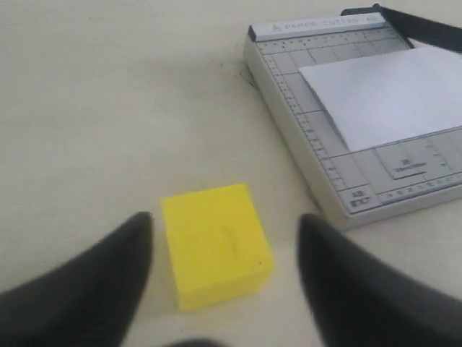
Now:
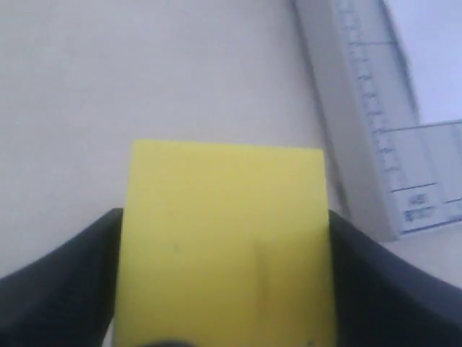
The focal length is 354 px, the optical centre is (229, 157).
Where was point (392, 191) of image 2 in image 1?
[340, 190]
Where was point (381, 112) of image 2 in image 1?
[323, 148]
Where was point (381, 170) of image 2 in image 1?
[330, 181]
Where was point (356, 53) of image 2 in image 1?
[301, 118]
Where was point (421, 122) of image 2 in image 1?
[350, 150]
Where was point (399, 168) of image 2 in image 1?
[341, 178]
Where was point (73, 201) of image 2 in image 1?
hidden
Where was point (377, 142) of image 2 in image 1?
[323, 164]
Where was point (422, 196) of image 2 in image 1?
[361, 191]
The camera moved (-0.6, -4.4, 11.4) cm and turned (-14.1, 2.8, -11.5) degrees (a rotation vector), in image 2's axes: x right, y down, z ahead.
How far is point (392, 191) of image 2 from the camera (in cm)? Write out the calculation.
Same point in image 1: (340, 190)
Lens distortion: small
With the camera's turn undone = (340, 190) rotated by (14.1, -2.8, 11.5) degrees = (321, 123)
Parallax in x = 321 - 392 = -71 px
Pixels from centre = 321 - 229 = 92 px
Depth = (focal length * move right - pixels from centre * move ahead) / parallax = (354 * (-0.6) - 92 * 11.4) / (-71) = (-212.4 - 1048.8) / (-71) = -1261.2 / (-71) = 17.8 cm
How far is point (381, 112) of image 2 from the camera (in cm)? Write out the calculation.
Same point in image 1: (323, 148)
Lens distortion: small
With the camera's turn undone = (323, 148) rotated by (14.1, -2.8, 11.5) degrees = (316, 78)
Parallax in x = 316 - 381 = -65 px
Pixels from centre = 316 - 229 = 87 px
Depth = (focal length * move right - pixels from centre * move ahead) / parallax = (354 * (-0.6) - 87 * 11.4) / (-65) = (-212.4 - 991.8) / (-65) = -1204.2 / (-65) = 18.5 cm
